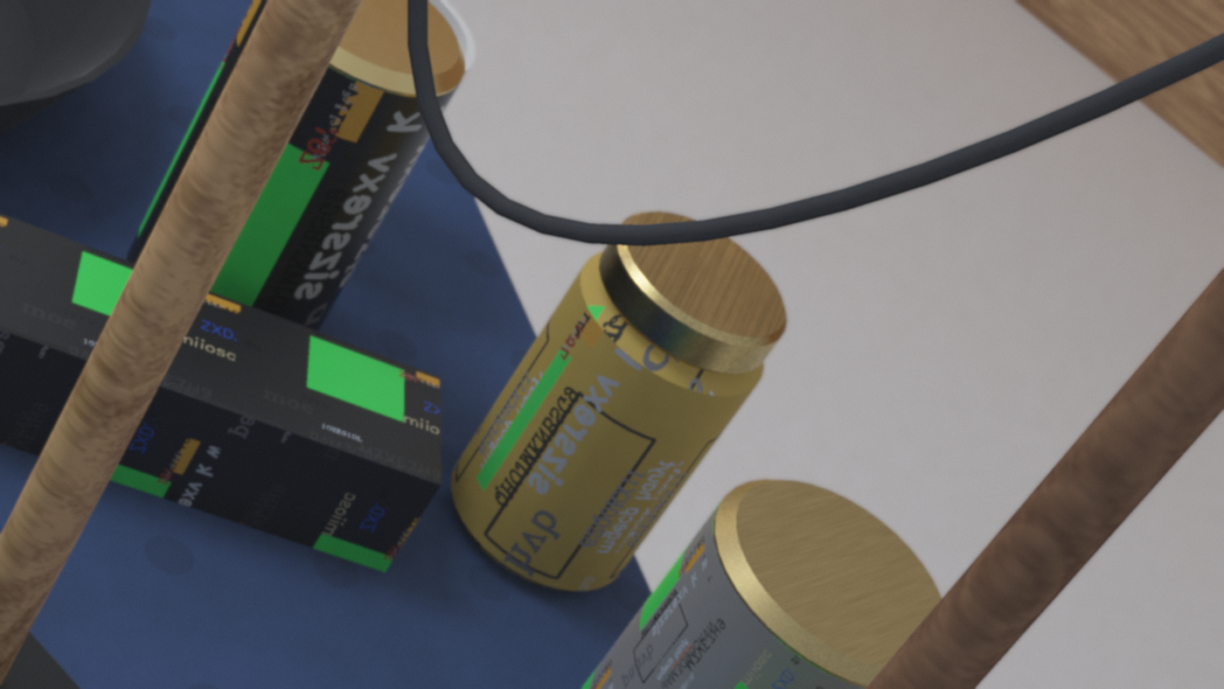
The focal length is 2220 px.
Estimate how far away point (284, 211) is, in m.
0.67
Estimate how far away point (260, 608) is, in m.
0.63
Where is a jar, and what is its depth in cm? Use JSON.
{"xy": [616, 406], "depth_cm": 65.5}
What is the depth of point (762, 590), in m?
0.57
